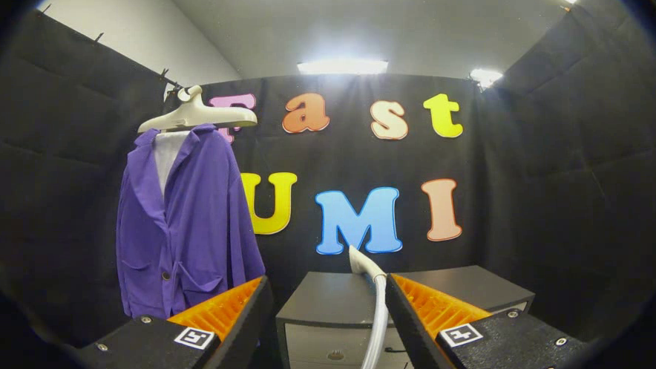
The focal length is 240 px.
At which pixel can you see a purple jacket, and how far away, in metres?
[183,226], 0.424 metres

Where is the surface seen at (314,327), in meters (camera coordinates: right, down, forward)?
(-0.025, 0.294, 0.366)

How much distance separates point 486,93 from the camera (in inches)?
35.81

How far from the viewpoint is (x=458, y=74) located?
2831 millimetres

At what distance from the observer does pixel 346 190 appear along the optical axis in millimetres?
1017

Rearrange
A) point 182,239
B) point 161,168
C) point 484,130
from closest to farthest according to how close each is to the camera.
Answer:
point 182,239 → point 161,168 → point 484,130

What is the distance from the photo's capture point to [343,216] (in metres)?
0.988

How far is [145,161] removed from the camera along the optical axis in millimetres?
466

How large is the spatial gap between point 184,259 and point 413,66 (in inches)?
136.90

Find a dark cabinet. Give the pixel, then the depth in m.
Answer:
[327,299], 0.454 m

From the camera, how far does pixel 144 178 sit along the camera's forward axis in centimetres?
44.9

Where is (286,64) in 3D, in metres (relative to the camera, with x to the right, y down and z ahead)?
(-0.592, -1.913, 2.992)

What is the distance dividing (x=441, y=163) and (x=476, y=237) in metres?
0.412

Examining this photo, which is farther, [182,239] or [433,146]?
[433,146]

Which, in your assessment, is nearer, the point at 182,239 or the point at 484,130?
the point at 182,239

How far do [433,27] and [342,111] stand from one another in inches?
82.82

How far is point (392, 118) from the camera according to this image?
1087 millimetres

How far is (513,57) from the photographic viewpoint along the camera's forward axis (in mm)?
2085

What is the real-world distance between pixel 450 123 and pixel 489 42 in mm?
2305

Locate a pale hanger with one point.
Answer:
[197, 114]
